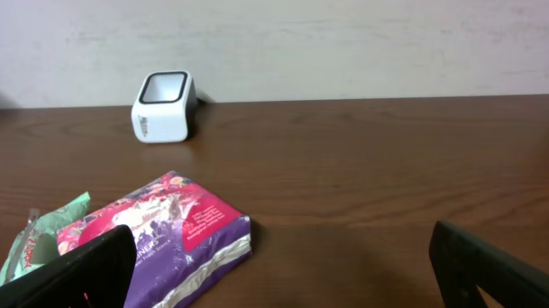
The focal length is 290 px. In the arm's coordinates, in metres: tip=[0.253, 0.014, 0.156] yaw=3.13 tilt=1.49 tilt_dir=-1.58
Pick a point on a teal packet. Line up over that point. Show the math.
Teal packet: at (33, 252)
Where the gripper would land: below the image
Error right in the image: about -0.216 m
Error up in the image: about 0.104 m
Image right, in the arm's axes = (cos(yaw), sin(yaw)) = (cos(3.13), sin(3.13)) = (-1.000, 0.012)
Image up, in the arm's axes = (-sin(yaw), cos(yaw)) = (-0.012, -1.000)
Move = error right * image right + error up * image up = -0.216 * (-1.000, 0.012) + 0.104 * (-0.012, -1.000) = (0.215, -0.107) m
New position = tip + move = (0.253, 0.014) + (0.215, -0.107) = (0.468, -0.093) m
Length of the move = sqrt(0.215^2 + (-0.107)^2) = 0.240 m
Lined up to begin with (within 0.02 m)? 0.240 >= 0.02, so no
